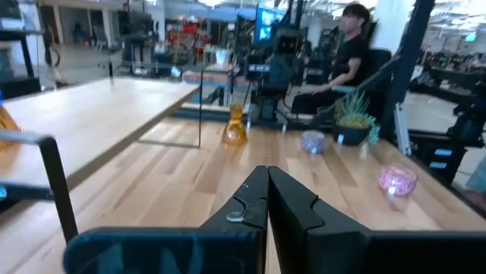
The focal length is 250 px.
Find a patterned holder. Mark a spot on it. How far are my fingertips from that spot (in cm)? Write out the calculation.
Where the fingertips would meet: at (267, 182), depth ≈ 11.0 cm
Patterned holder: at (399, 177), depth ≈ 46.9 cm
Forward = object depth − fingertip depth = 46.9 − 11.0 = 35.9 cm
Right of the fingertips ≈ 28.6 cm
Down from the fingertips ≈ 5.4 cm
Distance = √(forward² + right² + down²) = √(35.9² + 28.6² + 5.4²) = 46.2 cm
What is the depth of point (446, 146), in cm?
77.6
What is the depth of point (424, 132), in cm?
80.2
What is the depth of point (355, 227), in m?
0.058
